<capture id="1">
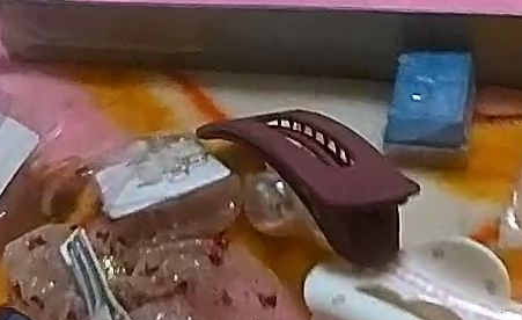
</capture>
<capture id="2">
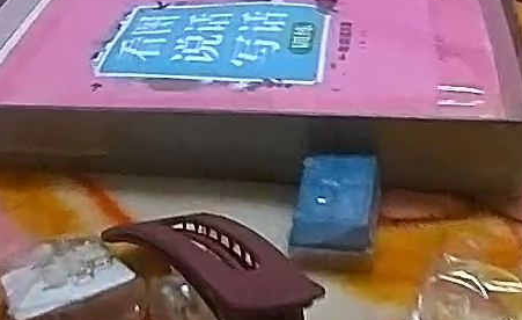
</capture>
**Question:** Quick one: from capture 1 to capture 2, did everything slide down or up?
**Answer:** down

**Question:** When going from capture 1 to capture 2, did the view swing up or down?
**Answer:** up

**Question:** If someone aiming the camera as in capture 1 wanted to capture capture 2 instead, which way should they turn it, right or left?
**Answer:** right

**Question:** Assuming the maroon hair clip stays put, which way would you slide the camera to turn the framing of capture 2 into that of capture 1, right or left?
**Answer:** left

